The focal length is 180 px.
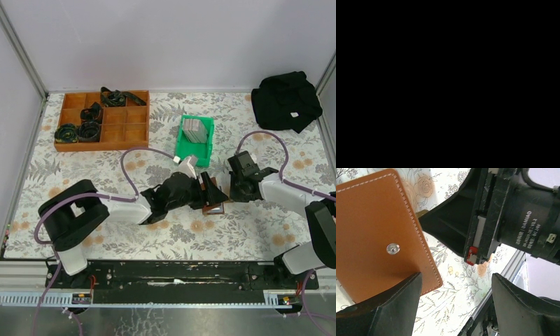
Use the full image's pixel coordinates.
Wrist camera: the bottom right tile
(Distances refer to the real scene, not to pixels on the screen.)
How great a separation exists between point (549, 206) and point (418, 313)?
19.1 centimetres

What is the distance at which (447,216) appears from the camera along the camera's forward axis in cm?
18.7

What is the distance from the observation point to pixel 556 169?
44.0 cm

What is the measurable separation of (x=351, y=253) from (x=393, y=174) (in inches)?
2.60

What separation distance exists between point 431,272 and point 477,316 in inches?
9.33

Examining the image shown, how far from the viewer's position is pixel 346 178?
0.528 feet

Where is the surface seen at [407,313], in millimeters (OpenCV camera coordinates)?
(-25, 38, 110)

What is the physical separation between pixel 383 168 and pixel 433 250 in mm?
114

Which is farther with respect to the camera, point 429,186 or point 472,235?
point 429,186

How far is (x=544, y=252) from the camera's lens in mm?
137

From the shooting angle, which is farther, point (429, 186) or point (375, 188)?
point (429, 186)

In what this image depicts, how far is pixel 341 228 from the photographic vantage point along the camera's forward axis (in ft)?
0.420

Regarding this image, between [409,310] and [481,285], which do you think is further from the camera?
[481,285]

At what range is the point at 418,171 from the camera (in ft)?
0.741

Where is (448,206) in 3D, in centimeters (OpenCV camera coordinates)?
(0.1, -4.6, 18.1)

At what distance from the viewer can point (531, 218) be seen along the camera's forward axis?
13.2 cm

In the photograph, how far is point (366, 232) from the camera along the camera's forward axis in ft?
0.431

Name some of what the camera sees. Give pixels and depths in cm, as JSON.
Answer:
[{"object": "brown leather card holder", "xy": [358, 231], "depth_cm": 13.1}]
